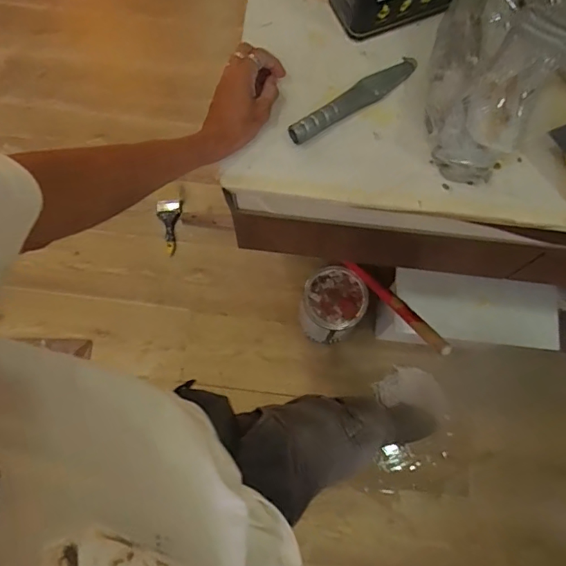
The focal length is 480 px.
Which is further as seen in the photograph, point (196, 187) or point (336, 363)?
point (196, 187)

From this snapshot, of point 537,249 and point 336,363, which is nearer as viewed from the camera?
point 537,249

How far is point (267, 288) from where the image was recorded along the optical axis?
1376 millimetres

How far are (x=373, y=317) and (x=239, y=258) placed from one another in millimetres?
427

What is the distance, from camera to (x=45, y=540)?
206 millimetres

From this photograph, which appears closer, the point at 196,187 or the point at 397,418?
the point at 397,418

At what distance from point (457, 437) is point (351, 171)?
1036 mm

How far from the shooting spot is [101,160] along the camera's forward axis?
0.449m

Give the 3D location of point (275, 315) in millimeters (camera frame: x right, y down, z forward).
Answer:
(-22, 93, 1354)

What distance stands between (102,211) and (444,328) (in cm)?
83.0

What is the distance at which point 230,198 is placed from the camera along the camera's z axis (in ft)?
2.069

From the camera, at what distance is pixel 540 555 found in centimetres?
127.1

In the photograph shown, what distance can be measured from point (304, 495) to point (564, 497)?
0.768 m

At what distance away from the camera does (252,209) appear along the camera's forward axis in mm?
638

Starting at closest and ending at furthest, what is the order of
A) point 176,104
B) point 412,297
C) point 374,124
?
point 374,124 → point 412,297 → point 176,104

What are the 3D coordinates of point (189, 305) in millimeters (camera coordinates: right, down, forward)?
(-272, 65, 1397)

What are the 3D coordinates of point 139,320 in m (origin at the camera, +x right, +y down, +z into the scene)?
(-0.405, 0.106, 1.357)

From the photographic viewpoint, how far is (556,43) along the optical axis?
0.458 meters

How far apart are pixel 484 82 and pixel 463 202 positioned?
0.452 ft

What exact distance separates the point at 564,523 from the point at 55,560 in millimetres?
1540

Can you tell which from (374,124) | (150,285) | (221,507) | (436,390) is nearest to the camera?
(221,507)

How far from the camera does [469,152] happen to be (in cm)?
58.9

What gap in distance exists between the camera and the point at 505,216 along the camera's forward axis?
58.0 cm
